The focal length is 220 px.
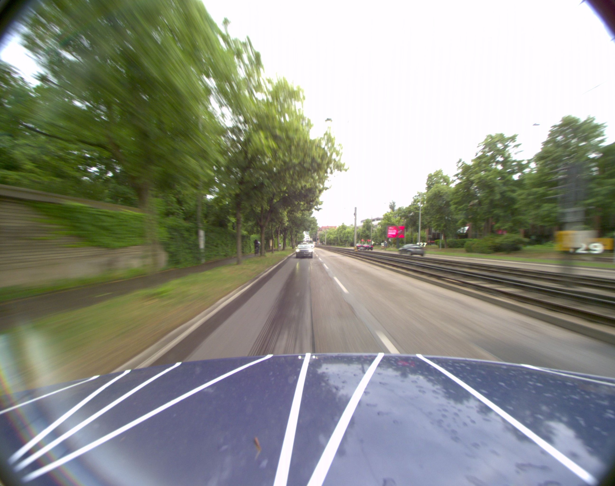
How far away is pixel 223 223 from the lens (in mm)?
18356

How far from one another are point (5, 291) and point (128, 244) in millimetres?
3535

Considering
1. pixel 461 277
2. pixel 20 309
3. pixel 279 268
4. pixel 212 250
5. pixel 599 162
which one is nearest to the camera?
pixel 20 309

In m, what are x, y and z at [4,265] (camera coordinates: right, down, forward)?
(-6.84, 0.45, 4.86)

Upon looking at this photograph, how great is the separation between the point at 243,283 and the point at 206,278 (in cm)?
152

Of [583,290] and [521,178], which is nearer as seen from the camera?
[583,290]

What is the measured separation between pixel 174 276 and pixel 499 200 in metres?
34.1

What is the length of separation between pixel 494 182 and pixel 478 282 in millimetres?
24700

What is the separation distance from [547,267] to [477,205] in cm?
1897

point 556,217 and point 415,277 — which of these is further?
point 556,217

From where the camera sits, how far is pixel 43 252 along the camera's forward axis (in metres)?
5.60

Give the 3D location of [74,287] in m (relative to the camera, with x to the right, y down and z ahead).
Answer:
(-6.68, 1.20, 6.16)

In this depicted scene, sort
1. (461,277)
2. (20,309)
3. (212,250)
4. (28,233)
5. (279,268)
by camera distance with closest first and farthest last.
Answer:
(20,309), (28,233), (461,277), (279,268), (212,250)

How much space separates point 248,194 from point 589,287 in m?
14.4

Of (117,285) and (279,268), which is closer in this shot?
(117,285)

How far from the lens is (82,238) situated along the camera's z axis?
6440 mm

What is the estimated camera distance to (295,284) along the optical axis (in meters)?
8.58

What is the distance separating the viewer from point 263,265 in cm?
1337

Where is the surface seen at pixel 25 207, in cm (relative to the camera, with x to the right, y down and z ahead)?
(-675, -89, 514)

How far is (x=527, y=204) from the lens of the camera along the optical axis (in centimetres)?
2285

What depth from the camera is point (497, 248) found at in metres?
27.1

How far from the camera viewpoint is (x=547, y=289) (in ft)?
21.6

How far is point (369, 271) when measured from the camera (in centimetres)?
1139
